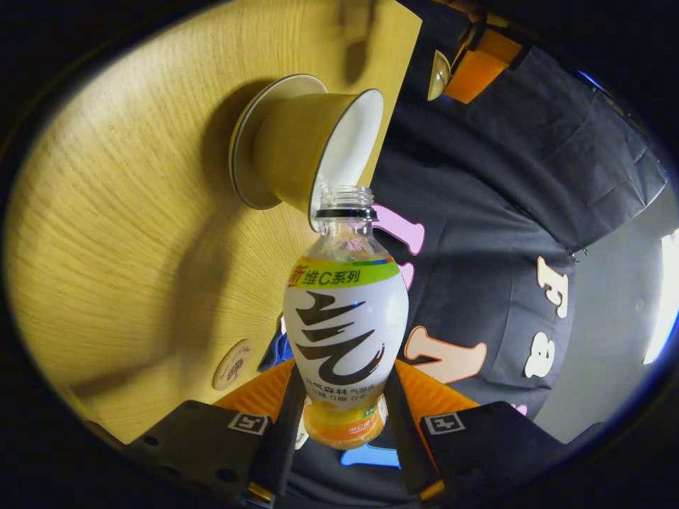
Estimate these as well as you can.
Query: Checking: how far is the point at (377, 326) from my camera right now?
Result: 8.3 centimeters.
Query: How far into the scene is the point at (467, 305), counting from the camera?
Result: 67.4 centimeters.
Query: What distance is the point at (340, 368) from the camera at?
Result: 8.4 centimeters.
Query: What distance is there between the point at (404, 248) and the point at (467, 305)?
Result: 31.7 centimeters.
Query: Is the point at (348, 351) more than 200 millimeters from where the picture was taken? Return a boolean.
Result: False
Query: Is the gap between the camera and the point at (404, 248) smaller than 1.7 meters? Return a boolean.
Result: True
